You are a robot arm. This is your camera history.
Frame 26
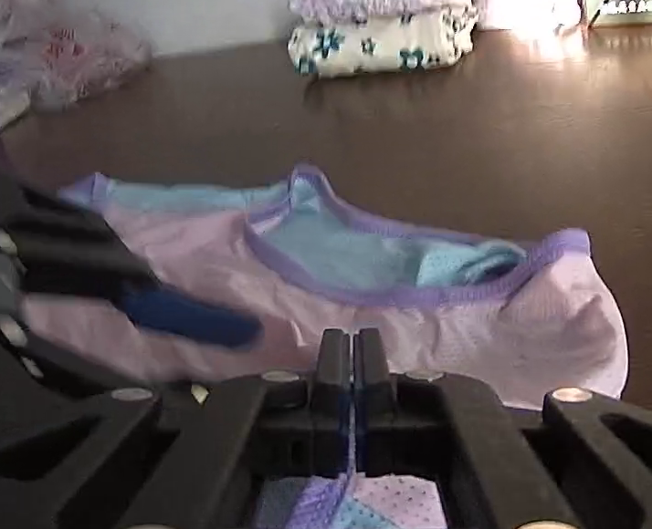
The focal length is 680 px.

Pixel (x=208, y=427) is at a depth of 83 mm.
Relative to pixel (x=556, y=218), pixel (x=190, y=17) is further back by 634 mm.
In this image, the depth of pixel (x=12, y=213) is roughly 213 mm.
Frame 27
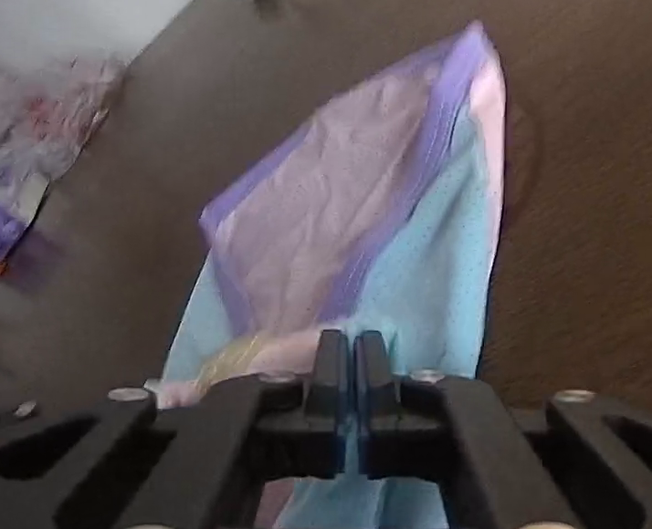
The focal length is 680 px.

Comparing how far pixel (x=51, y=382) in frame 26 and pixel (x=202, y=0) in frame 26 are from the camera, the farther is pixel (x=202, y=0) in frame 26.
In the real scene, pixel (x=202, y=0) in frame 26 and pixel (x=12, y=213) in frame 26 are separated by 834 mm, point to point.
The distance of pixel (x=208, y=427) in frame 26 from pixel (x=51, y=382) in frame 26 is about 111 mm.
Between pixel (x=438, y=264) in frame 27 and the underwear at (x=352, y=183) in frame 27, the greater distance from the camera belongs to the underwear at (x=352, y=183) in frame 27.
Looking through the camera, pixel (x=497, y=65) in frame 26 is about 592 mm away.
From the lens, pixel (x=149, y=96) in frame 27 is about 702 mm away.
